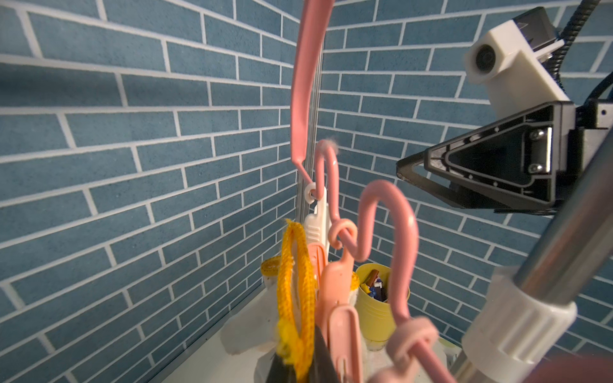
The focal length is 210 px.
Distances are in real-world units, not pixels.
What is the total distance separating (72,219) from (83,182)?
4.4 centimetres

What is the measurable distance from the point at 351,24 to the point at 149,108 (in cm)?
45.7

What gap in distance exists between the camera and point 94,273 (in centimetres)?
29.7

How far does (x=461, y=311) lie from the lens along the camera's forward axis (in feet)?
1.742

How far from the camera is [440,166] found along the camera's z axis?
17.2 cm

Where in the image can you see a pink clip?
(335, 289)

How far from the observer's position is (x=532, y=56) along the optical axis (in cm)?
14.5

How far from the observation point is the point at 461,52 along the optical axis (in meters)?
0.398

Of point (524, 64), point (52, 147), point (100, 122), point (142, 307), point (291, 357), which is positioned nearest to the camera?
point (291, 357)

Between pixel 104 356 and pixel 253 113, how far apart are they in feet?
1.557

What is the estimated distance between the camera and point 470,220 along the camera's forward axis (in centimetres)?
46.8

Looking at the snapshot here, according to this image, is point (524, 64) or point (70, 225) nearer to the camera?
point (524, 64)

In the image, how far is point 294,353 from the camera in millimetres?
67

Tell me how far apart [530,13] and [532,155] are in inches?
3.62

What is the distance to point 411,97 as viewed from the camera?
46.3 centimetres

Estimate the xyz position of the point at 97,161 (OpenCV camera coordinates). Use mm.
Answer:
(-252, -51, 267)

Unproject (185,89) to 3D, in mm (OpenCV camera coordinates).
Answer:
(-177, -168, 331)

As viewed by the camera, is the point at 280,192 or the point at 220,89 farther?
the point at 280,192
